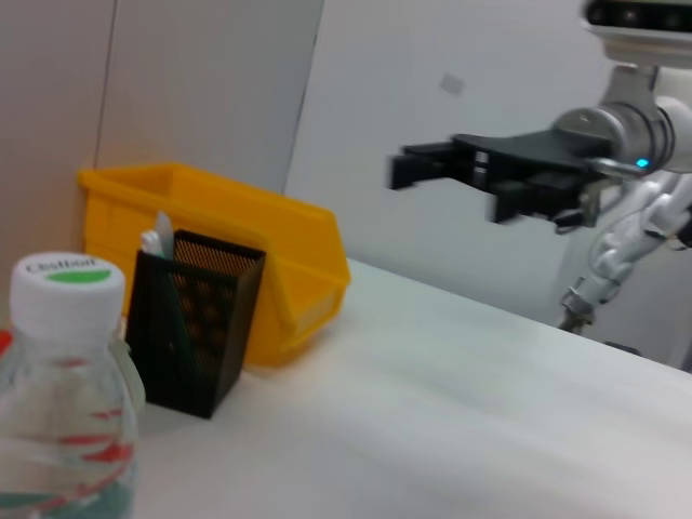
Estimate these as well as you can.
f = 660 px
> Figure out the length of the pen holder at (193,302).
12.9cm
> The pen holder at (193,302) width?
8.9cm
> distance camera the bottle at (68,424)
19.9cm
